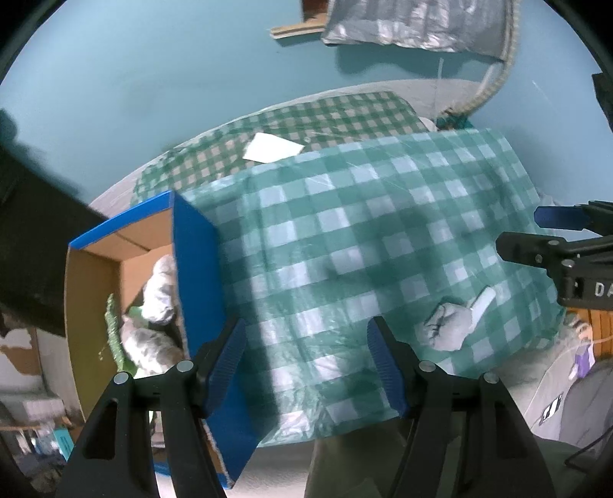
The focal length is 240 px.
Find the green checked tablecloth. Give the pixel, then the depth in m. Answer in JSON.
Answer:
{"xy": [345, 230], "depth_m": 0.297}

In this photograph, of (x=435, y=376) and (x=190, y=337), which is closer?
(x=435, y=376)

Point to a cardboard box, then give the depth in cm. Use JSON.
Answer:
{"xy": [195, 268], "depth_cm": 22.1}

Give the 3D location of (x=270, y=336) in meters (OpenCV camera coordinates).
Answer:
(-0.041, 0.095, 0.268)

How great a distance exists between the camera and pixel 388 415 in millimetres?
228

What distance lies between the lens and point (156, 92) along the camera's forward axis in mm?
484

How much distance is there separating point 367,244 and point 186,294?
216 millimetres

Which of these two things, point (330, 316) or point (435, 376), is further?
point (330, 316)

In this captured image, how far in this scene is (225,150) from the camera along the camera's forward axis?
2.501 ft

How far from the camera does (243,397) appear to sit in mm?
245

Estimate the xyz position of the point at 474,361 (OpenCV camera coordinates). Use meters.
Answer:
(0.228, 0.140, 0.232)

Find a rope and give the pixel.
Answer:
(500, 80)

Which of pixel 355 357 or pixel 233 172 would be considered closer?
pixel 355 357

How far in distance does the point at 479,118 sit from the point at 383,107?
0.79 m

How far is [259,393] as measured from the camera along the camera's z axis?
0.817 feet

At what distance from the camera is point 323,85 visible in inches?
27.69

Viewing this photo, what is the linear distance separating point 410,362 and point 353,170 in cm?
29.7

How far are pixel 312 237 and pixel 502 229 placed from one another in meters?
0.31

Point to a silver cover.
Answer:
[413, 23]

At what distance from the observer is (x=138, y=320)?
0.23 m

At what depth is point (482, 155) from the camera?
0.31 m
